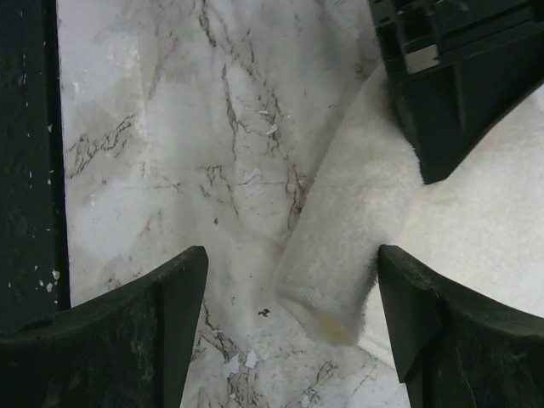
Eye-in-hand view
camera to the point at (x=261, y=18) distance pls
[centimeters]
Depth: 19.1 cm.

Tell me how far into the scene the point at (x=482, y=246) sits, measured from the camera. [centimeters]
That's 18.8 cm.

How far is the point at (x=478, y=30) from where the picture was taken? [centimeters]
11.0 cm or so.

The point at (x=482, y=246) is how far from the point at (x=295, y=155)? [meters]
Roughly 0.112 m.

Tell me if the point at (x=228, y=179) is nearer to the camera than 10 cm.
no

